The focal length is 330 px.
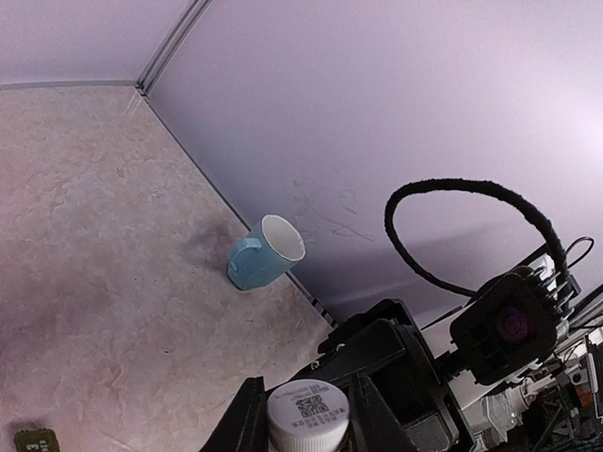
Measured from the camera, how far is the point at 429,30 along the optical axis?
481mm

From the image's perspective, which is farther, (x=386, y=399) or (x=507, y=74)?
(x=507, y=74)

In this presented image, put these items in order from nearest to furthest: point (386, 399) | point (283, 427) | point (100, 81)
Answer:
point (283, 427), point (386, 399), point (100, 81)

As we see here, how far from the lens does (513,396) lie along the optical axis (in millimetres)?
990

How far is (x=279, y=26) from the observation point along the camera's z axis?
573mm

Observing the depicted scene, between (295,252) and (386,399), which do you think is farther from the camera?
(295,252)

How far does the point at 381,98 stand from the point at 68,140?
534 mm

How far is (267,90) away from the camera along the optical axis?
62.3 cm

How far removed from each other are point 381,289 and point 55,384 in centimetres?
58.2

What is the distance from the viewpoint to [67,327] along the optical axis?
285mm

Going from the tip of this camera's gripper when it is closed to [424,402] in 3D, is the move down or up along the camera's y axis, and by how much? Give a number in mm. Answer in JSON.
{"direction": "down", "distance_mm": 32}

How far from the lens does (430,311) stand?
2.077ft

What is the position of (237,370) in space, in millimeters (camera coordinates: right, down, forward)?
(-87, 194, 416)

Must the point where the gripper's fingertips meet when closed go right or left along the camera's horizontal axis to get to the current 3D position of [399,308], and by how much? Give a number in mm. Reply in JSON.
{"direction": "right", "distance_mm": 53}

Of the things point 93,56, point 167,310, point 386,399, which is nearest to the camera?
point 386,399

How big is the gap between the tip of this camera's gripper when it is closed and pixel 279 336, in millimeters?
436

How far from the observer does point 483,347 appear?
11.7 cm

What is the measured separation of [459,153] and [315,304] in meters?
0.40

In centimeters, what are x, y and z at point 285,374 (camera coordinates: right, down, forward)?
(-2.6, 22.2, 46.7)

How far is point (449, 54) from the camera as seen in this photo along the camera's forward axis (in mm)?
482

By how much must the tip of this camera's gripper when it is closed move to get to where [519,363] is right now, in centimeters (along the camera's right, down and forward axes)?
(8.3, 0.2, 0.8)

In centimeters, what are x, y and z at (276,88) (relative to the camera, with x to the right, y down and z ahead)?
(-5.1, -27.2, 61.4)

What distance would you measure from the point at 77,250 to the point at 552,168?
74.4 cm

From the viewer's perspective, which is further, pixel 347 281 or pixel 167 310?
pixel 347 281

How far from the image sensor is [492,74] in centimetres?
46.6

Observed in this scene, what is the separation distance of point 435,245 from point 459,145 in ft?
0.62

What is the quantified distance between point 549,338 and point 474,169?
0.51 meters
